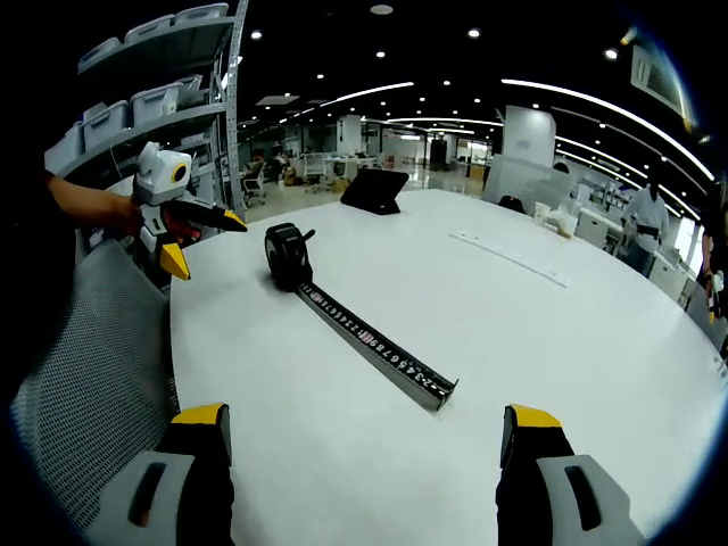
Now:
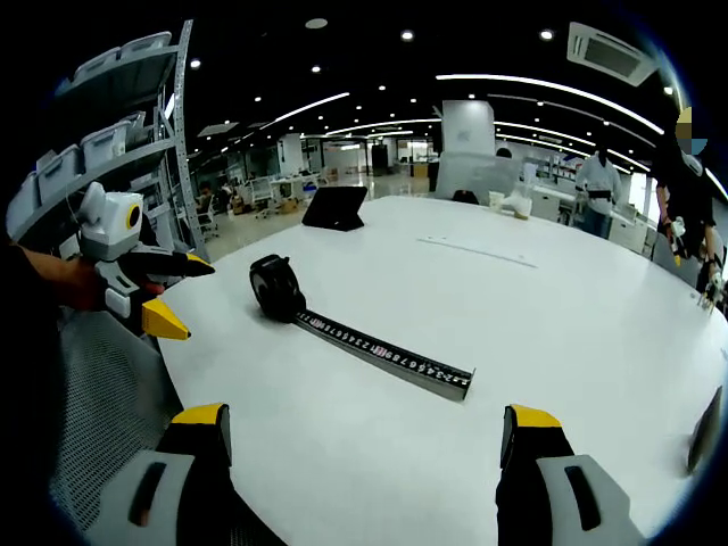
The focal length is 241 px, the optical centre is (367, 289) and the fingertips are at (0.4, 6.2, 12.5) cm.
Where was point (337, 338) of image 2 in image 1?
[330, 315]
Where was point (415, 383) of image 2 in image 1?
[392, 380]
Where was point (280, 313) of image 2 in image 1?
[284, 280]
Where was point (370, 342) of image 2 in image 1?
[359, 326]
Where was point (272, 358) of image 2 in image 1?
[263, 322]
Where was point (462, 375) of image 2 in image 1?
[443, 383]
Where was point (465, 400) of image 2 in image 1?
[440, 412]
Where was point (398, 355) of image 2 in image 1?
[383, 345]
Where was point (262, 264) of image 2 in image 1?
[275, 230]
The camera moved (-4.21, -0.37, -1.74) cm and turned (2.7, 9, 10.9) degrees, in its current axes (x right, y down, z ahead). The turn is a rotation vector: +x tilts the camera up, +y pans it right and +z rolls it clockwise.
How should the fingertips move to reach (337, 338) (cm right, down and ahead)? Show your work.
Same point in image 1: (330, 315)
Lens distortion: small
Without the rotation = (330, 315) rotated by (-2.7, -9, -10.9) degrees = (297, 338)
Parallax in x = 297 - 337 = -40 px
Pixels from centre = 297 - 367 = -70 px
Depth = (focal length × move right - pixels from centre × move ahead) / parallax = (241 × (-4.21) - (-70) × (-1.74)) / (-40) = (-1014.61 - 121.8) / (-40) = -1136.41 / (-40) = 28.4 cm
Right of the camera = (x - centre x) × depth / focal length = (337 - 367) × 28.4 / 241 = -3.5 cm
Down from the camera = (y - centre y) × depth / focal length = (338 - 289) × 28.4 / 241 = 5.8 cm
Offset = (right, down, depth) - fingertips = (-3.5, 5.8, 28.4) - (0.4, 6.2, 12.5) = (-3.9, -0.4, 15.9) cm
Between the fingers? no
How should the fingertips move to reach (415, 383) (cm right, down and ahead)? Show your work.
Same point in image 1: (392, 380)
Lens distortion: small
Without the rotation = (392, 380) rotated by (-2.7, -9, -10.9) degrees = (372, 389)
Parallax in x = 372 - 415 = -43 px
Pixels from centre = 372 - 367 = 5 px
Depth = (focal length × move right - pixels from centre × move ahead) / parallax = (241 × (-4.21) - 5 × (-1.74)) / (-43) = (-1014.61 - (-8.7)) / (-43) = -1005.91 / (-43) = 23.4 cm
Right of the camera ≈ 5.0 cm
Down from the camera ≈ 9.7 cm
Offset = (right, down, depth) - fingertips = (5.0, 9.7, 23.4) - (0.4, 6.2, 12.5) = (4.6, 3.5, 10.9) cm
Between the fingers? no
